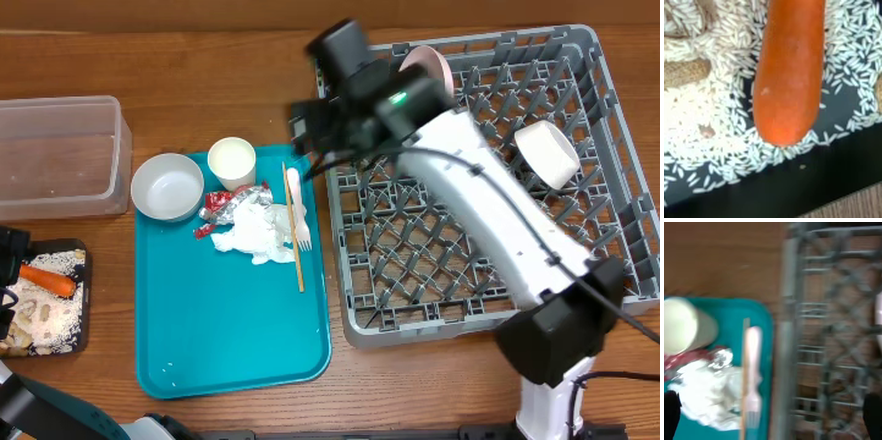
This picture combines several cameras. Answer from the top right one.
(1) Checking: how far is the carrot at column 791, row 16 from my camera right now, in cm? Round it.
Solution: 19
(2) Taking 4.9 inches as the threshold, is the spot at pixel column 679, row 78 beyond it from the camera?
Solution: yes
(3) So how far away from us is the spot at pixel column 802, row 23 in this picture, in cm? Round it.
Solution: 19
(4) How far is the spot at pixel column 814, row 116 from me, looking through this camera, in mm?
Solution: 204
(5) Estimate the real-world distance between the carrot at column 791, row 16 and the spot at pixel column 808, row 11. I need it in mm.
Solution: 8
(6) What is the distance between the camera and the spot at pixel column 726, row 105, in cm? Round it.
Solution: 22
